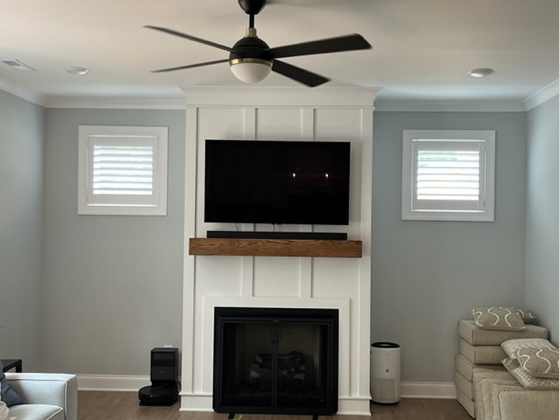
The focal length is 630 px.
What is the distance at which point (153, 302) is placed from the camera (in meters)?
5.80

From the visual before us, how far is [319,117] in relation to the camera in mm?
5168

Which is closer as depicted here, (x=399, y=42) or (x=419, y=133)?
(x=399, y=42)

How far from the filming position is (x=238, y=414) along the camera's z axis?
4984mm

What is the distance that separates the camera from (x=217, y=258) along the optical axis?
518 centimetres

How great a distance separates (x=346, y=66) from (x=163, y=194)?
2.24 metres

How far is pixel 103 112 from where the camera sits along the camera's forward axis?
5848 mm

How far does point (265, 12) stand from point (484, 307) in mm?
3598

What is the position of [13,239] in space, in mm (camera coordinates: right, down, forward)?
(-2225, 249, 5262)

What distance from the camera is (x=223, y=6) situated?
3125 mm

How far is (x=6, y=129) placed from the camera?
511cm

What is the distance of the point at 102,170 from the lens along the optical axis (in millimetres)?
5801

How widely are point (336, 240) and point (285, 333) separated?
0.90 m

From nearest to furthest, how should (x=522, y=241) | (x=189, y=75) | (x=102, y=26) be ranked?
(x=102, y=26), (x=189, y=75), (x=522, y=241)

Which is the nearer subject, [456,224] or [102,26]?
[102,26]

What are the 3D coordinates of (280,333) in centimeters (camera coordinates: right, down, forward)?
(1, 101, 512)

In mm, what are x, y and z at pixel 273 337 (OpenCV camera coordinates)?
(-46, 1023, 5051)

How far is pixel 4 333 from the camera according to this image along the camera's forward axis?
5141 mm

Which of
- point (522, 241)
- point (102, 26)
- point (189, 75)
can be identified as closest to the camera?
point (102, 26)

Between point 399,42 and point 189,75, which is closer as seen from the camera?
point 399,42

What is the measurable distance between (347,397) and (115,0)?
3.51 m

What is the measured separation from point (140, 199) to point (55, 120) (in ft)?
3.57

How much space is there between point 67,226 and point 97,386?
1.49 m
